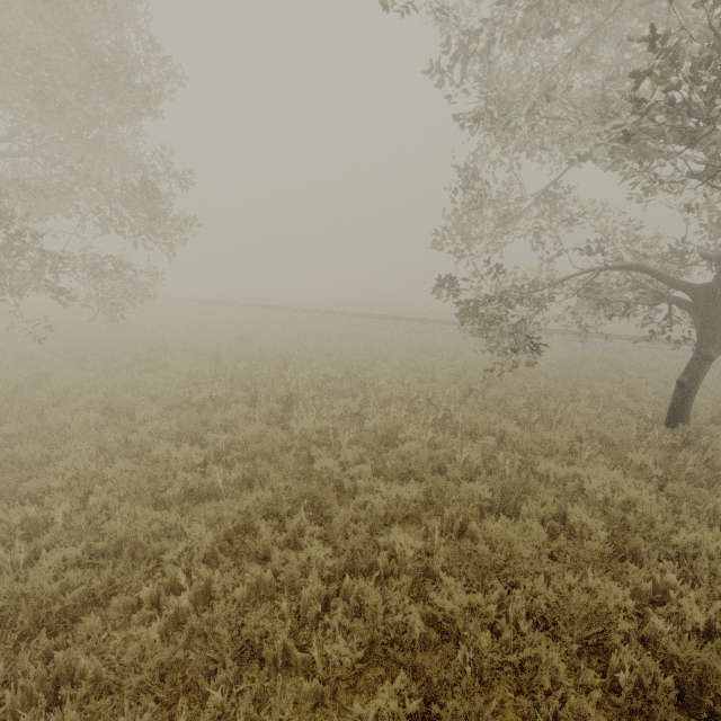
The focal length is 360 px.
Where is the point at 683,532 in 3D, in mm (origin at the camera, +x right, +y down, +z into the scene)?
(4274, 2275, 4773)

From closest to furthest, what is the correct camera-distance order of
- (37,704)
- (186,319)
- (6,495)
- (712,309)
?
(37,704) < (6,495) < (712,309) < (186,319)

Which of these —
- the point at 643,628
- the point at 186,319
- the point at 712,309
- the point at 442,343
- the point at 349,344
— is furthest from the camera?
the point at 186,319

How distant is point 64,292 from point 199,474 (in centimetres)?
942

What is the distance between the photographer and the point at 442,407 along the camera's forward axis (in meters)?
8.80

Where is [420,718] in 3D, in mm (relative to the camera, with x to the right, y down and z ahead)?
(499, 2961, 2984)

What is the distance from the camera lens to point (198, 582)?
397 cm

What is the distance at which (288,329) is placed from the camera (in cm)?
2147

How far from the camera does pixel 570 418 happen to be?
30.2ft

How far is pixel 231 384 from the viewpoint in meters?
9.96

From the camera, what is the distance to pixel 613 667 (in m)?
3.37

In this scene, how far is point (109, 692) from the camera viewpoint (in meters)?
3.16

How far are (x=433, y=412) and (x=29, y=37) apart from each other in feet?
50.9

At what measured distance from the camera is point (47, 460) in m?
6.18

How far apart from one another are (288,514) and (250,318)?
20.2 metres

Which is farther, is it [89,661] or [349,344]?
[349,344]

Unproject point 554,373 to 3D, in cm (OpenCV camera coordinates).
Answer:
(735, 49, 1363)

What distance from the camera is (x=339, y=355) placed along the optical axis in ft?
50.3

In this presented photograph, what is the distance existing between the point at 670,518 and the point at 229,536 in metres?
6.47

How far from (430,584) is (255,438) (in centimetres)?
417

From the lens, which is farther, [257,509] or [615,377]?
[615,377]

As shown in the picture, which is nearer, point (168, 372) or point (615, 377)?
point (168, 372)

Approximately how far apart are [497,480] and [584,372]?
11.1 metres
